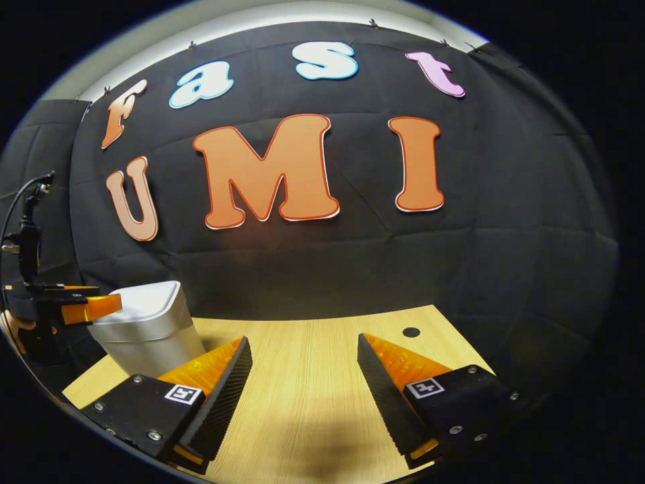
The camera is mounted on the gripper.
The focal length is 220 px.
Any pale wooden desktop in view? yes
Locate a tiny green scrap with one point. I can't answer that: there isn't a tiny green scrap in the photo.
